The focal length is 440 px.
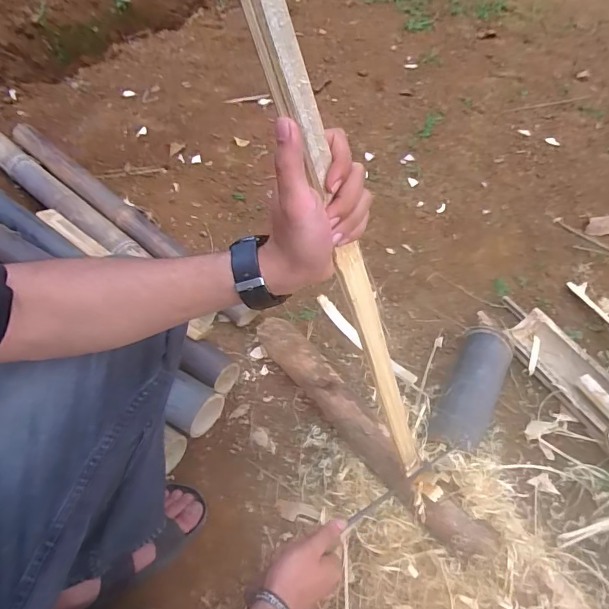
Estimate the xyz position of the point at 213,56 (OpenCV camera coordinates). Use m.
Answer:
(-0.322, -0.878, 1.560)

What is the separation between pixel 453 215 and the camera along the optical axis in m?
1.088

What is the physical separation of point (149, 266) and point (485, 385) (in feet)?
1.971

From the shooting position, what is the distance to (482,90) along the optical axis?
4.506 feet

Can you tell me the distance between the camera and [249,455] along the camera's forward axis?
738 mm

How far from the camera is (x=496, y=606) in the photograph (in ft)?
1.875

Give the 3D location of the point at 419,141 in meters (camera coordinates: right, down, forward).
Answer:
(0.327, -0.467, 1.256)

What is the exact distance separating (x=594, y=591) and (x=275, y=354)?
58.1 cm

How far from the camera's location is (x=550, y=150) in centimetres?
121.7

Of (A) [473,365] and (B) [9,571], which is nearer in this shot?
(B) [9,571]

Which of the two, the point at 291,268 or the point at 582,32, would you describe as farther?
the point at 582,32

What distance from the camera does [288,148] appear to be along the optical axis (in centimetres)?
28.0

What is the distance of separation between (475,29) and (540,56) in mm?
262

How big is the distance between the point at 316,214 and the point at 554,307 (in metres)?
0.803

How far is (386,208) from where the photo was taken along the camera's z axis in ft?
3.609

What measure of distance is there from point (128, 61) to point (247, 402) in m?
1.450

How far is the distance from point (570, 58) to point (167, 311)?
1685mm

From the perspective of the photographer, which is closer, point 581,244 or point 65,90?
point 581,244

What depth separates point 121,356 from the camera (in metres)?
0.416

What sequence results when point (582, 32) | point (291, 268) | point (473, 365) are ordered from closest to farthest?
point (291, 268) → point (473, 365) → point (582, 32)

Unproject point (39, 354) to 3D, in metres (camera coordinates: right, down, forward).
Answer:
(-0.230, 0.044, 0.382)

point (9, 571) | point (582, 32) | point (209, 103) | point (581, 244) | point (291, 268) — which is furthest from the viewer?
point (582, 32)

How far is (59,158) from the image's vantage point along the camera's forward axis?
1.127m
